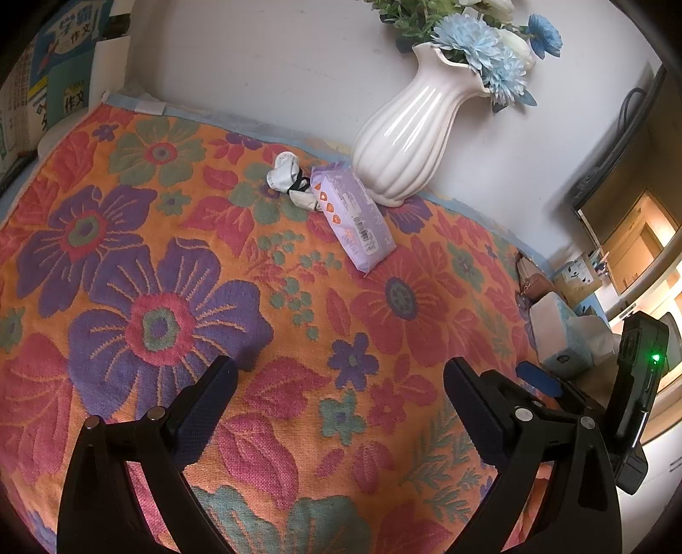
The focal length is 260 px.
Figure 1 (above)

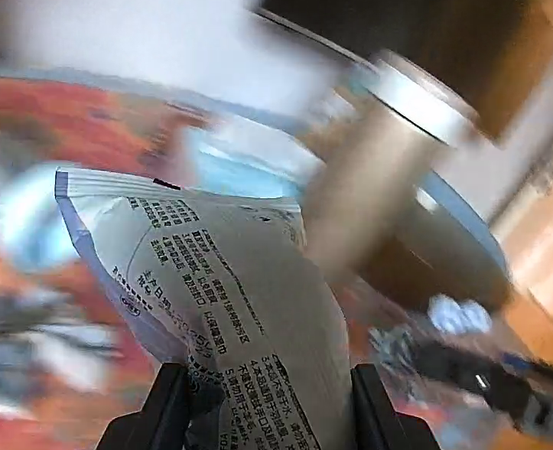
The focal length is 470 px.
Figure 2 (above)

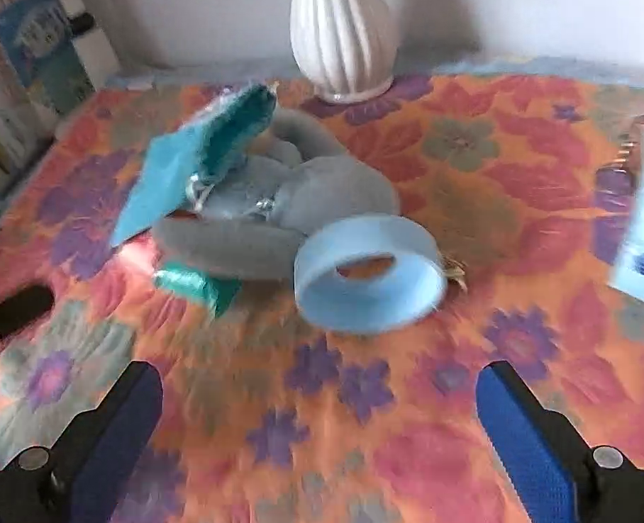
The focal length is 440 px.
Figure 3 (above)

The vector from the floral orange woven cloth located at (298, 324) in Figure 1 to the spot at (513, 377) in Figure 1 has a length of 21.6 centimetres.
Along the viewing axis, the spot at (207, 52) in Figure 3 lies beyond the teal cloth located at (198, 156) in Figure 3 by 31.2 centimetres.
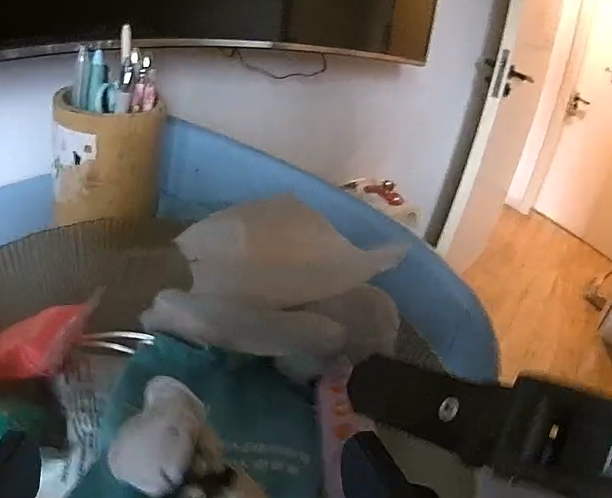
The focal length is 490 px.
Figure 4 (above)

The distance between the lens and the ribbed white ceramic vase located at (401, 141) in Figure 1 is 20.4 centimetres.
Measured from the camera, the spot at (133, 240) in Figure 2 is 11.1 centimetres away.
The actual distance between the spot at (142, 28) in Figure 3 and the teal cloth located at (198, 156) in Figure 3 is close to 45.0 centimetres.
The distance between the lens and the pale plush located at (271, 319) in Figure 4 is 19.2 centimetres.
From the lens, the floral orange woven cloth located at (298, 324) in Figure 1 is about 14.6 centimetres away.
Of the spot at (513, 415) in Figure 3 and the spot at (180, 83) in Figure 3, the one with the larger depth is the spot at (180, 83) in Figure 3.
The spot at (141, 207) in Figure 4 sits 39.1 centimetres from the camera.
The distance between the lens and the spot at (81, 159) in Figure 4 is 34.0 centimetres.
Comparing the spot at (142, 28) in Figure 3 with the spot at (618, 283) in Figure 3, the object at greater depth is the spot at (142, 28) in Figure 3.
